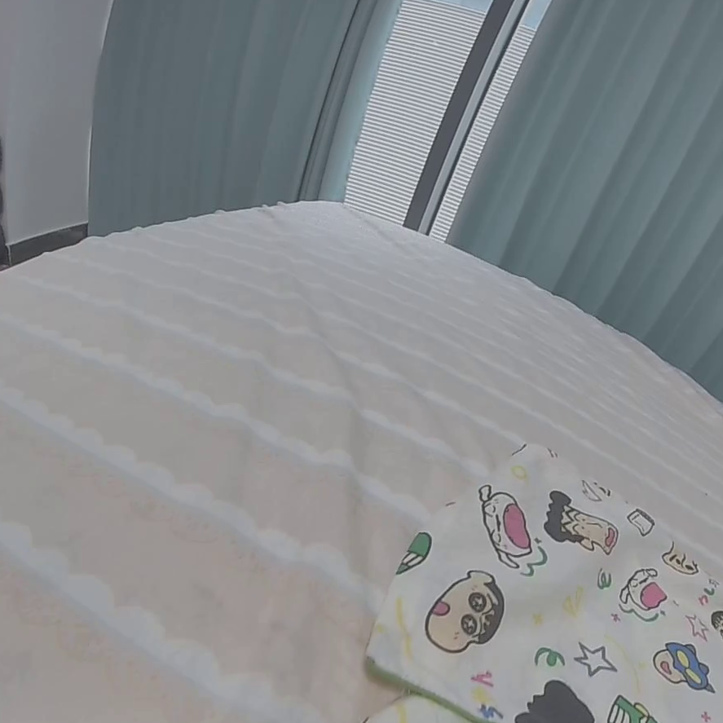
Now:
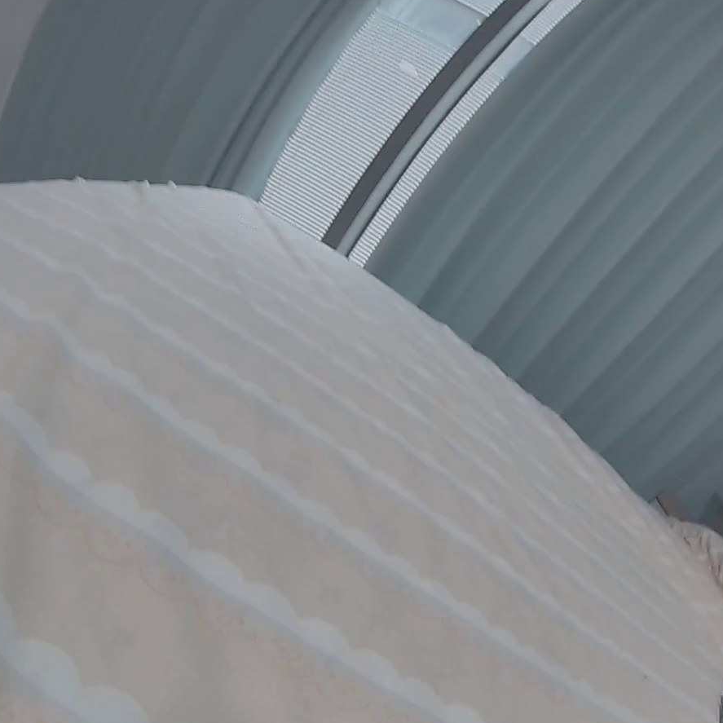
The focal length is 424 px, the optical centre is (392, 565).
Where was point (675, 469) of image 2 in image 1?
out of view
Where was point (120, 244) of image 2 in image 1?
[291, 253]
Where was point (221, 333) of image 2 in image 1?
[383, 300]
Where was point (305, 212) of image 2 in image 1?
[383, 204]
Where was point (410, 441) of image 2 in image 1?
[513, 352]
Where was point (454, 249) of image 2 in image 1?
[519, 211]
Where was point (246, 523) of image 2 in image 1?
[437, 380]
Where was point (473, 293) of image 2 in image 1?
[544, 246]
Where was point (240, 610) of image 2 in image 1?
[447, 408]
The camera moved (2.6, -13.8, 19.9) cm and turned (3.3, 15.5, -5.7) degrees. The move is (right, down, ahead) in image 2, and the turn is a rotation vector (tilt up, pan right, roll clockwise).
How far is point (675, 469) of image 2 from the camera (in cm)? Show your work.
Match in image 1: out of view, so can't triangulate
Depth ≈ 135.9 cm
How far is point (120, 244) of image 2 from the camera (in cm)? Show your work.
Match in image 1: (291, 253)
Lens distortion: too large to triangulate
Depth ≈ 31.9 cm
